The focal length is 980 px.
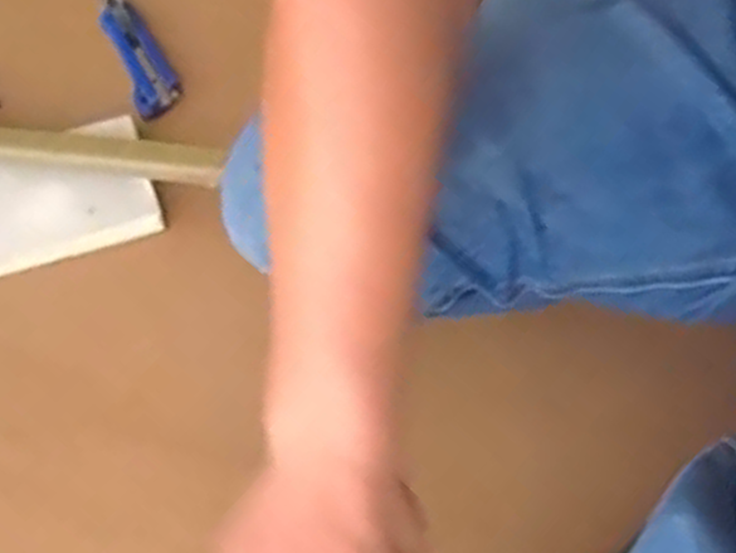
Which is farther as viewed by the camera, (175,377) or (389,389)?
(175,377)

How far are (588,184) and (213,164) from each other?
0.873 ft

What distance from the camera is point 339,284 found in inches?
15.78

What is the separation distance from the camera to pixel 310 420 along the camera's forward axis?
412 mm

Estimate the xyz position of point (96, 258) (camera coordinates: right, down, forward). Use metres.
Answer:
(-0.190, -0.012, 0.679)

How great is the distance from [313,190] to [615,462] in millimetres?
344

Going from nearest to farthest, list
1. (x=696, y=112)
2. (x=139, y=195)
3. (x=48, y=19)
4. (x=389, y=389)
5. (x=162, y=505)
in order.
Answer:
(x=389, y=389) < (x=696, y=112) < (x=162, y=505) < (x=139, y=195) < (x=48, y=19)

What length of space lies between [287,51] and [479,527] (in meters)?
0.366

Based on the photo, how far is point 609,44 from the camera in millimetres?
517

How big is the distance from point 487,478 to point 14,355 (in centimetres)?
32.5

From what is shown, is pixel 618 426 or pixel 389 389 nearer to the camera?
pixel 389 389

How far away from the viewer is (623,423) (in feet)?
2.126

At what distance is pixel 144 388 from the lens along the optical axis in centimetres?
65.2

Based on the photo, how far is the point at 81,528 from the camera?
0.609 metres

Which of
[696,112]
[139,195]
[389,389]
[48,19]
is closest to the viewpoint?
[389,389]

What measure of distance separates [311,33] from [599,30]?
0.210 metres

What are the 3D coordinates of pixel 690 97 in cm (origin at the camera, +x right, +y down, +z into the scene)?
(15.9, -8.9, 49.5)

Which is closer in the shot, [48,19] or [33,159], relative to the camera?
[33,159]

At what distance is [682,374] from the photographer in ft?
2.144

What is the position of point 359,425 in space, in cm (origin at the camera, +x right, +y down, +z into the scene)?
(-0.4, 6.2, 41.0)

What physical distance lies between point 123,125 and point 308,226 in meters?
0.374

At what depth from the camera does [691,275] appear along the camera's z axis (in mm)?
499

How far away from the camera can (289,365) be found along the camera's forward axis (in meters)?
0.412
